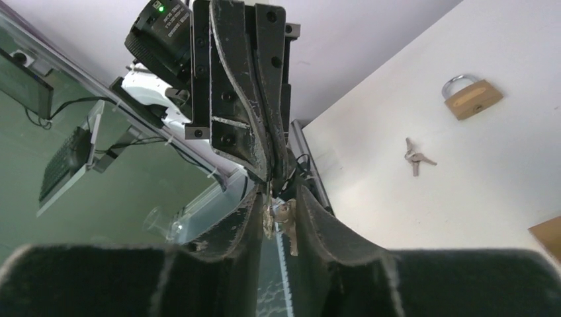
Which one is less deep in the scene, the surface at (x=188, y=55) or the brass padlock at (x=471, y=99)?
the surface at (x=188, y=55)
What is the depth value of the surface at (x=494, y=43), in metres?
approx. 0.51 m
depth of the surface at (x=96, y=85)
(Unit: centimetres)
approx. 69 cm
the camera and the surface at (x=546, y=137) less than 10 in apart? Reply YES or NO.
NO
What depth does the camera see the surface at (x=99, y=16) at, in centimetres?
approx. 63 cm
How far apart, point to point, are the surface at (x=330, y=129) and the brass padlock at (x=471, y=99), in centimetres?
approx. 31 cm
